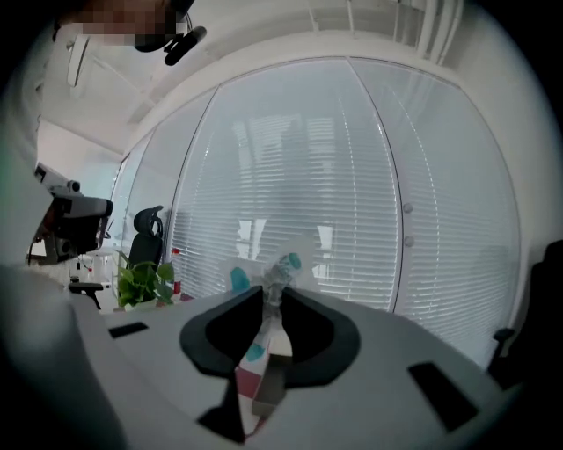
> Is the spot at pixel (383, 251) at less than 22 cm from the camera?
No
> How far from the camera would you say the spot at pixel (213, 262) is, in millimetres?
About 550 mm
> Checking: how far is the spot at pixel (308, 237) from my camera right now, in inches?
About 17.6 in
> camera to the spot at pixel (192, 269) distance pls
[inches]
About 23.2 in
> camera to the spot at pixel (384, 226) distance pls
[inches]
About 14.5 in
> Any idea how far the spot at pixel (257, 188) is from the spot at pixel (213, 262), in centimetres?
About 37.7 cm
